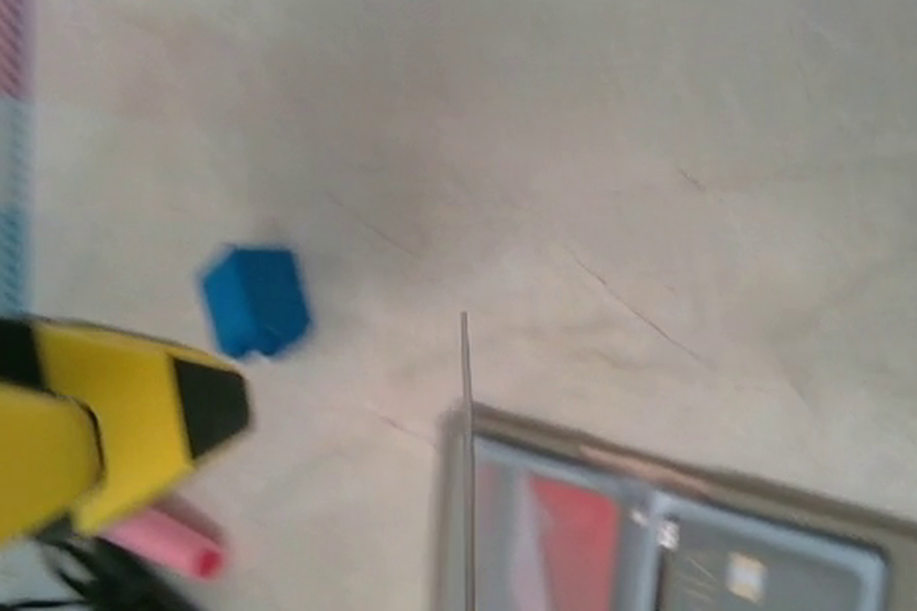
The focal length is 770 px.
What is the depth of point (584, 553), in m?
0.240
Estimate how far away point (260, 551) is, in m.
0.386
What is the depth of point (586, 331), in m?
0.244
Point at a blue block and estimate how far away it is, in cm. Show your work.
Position in the image: (256, 299)
Opposite edges: (242, 247), (269, 356)
Size in pixels = √((269 - 242)² + (356 - 247)²) = 112 px
Physical size ≈ 4.8 cm
Depth = focal length × physical size / size in pixels = 770 × 4.8 / 112 = 33.0 cm
